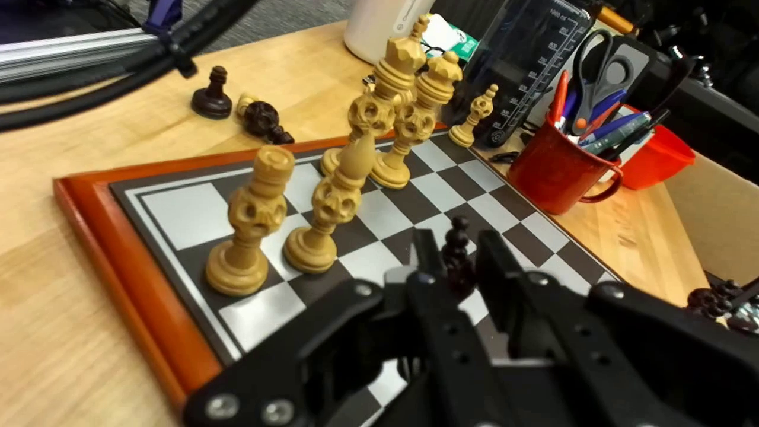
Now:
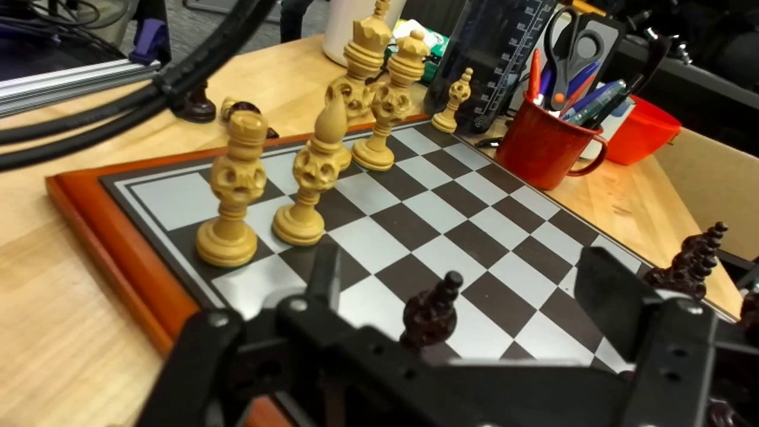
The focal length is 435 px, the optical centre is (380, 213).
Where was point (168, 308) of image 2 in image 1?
[172, 337]
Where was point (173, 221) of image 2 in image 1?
[184, 240]
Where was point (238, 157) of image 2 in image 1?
[260, 193]
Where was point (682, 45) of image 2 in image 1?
[705, 67]
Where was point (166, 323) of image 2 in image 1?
[169, 353]
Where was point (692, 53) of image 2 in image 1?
[714, 76]
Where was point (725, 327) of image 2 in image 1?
on the gripper
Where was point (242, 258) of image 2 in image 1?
[251, 287]
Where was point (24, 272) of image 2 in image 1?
[26, 285]
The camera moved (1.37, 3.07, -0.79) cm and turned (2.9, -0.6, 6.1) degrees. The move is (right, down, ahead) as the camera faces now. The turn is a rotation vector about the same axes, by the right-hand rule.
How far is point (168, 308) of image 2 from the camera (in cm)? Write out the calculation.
Match in image 1: (172, 337)
Lens distortion: small
Without the rotation = (172, 337) rotated by (-2.9, 0.6, -6.1) degrees = (190, 382)
Disparity in y = 382 - 308 = 74 px
Pixels from centre = 382 - 213 = 169 px
Depth = (focal length × move down - pixels from centre × move ahead) / disparity = (435 × 3.07 - 169 × (-0.79)) / 74 = (1335.45 - (-133.51)) / 74 = 1468.96 / 74 = 19.9 cm
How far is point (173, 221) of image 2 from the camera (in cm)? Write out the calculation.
Match in image 1: (184, 240)
Lens distortion: small
Without the rotation = (184, 240) rotated by (-2.9, 0.6, -6.1) degrees = (194, 282)
Disparity in y = 282 - 221 = 61 px
Pixels from centre = 282 - 213 = 69 px
Depth = (focal length × move down - pixels from centre × move ahead) / disparity = (435 × 3.07 - 69 × (-0.79)) / 61 = (1335.45 - (-54.51)) / 61 = 1389.96 / 61 = 22.8 cm
